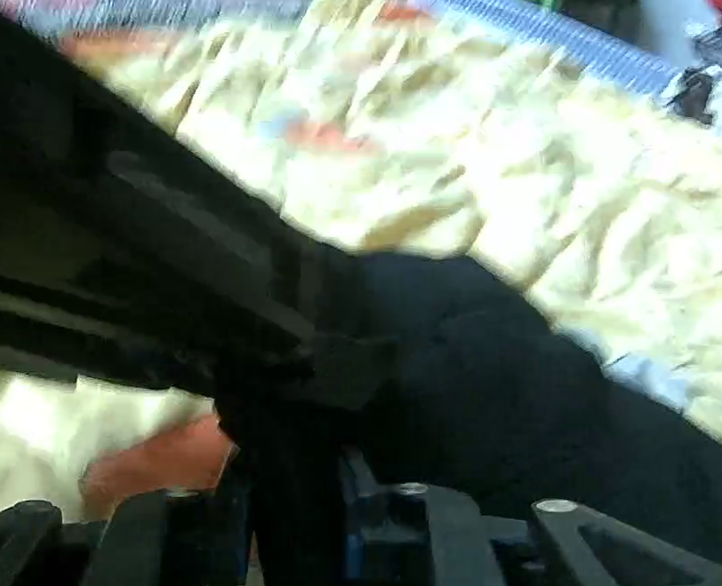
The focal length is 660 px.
The offset in depth of the point at (524,209) relative to the point at (103,491) is twenty centimetres.
In terms of distance to the camera, between the point at (383,273) and the point at (122,1) the larger belongs to the point at (122,1).
The point at (478,180) lies at roughly forty-one centimetres from the camera.
Comparing the point at (229,288) with the point at (422,209), the object at greater depth is the point at (422,209).
The distance separating the point at (122,1) and the point at (103,491) is roughly eighty-four centimetres.
distance from the point at (383,273) to the point at (229,288) is roughly twelve centimetres
